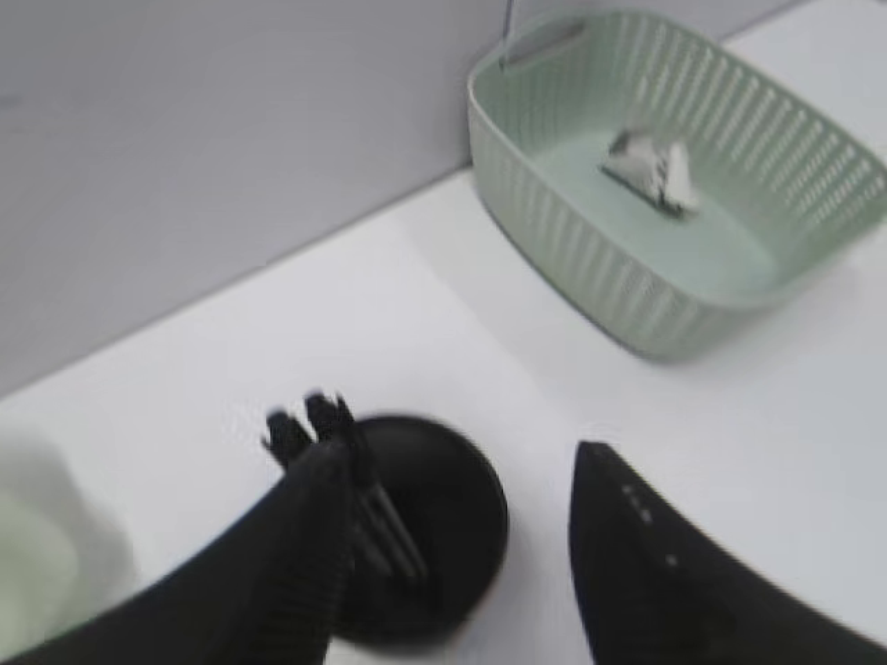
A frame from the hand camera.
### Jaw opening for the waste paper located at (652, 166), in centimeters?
Approx. 4.0 cm.

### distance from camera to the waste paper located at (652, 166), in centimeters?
Approx. 43.6 cm.

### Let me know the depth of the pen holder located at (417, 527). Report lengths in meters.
Approx. 0.246 m.

